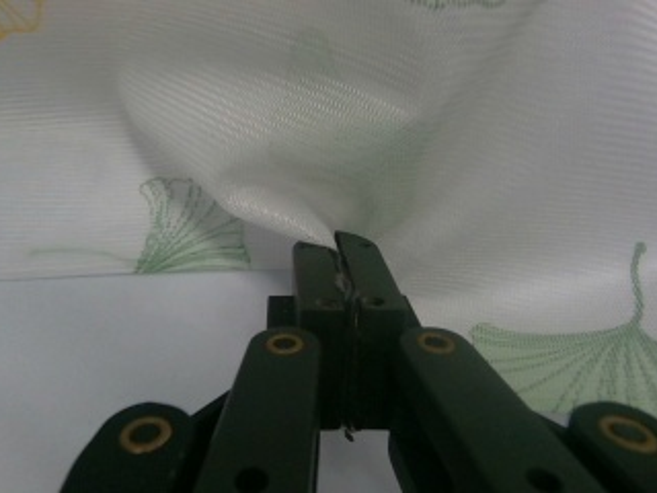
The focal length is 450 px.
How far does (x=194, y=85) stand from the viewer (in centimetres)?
11.7

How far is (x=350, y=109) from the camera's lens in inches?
4.67

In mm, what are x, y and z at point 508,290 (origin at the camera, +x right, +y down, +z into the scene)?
(53, 13, 138)

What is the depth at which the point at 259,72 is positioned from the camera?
13.1 centimetres

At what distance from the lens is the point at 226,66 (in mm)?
128

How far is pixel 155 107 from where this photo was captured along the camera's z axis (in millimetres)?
114

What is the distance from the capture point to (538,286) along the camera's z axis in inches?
5.42

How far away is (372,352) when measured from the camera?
0.089 m

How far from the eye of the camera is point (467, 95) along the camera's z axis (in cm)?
11.7

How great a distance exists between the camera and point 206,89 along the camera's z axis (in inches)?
4.69
